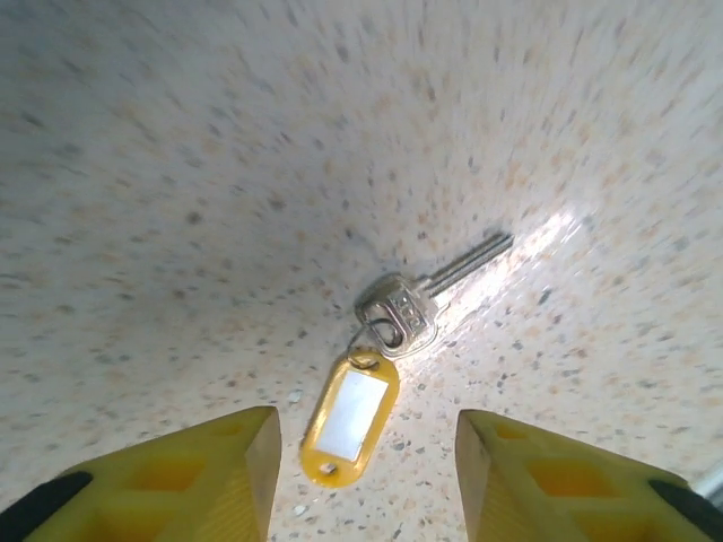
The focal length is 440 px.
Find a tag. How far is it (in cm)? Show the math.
Location: (353, 412)
Edges: (318, 406), (381, 433)
Size in pixels = sqrt((381 - 318)^2 + (433 - 406)^2) = 69 px
True size ≈ 2.3 cm
Distance = focal length * true size / size in pixels = 440 * 2.3 / 69 = 14.7 cm
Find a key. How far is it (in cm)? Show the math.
Location: (402, 305)
Edges: (373, 332), (513, 237)
Size in pixels = sqrt((513 - 373)^2 + (332 - 237)^2) = 169 px
True size ≈ 5.2 cm
Distance = focal length * true size / size in pixels = 440 * 5.2 / 169 = 13.5 cm
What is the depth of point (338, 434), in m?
0.14
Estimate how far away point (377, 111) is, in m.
0.12
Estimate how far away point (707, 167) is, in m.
0.14
